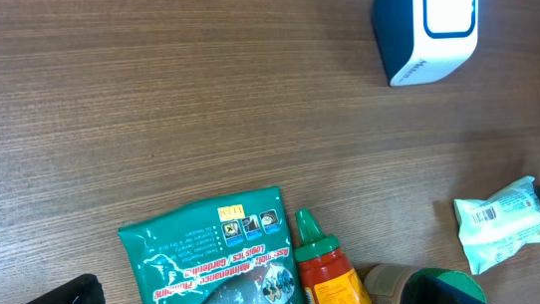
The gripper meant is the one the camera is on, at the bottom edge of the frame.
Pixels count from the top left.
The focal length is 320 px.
the barcode sideways distance from gripper - 25 cm right.
the green packet distance along gripper axis - 14 cm.
left/right shift for the green packet - 4 cm left.
the barcode forward offset from the gripper tips along the approach axis - 23 cm.
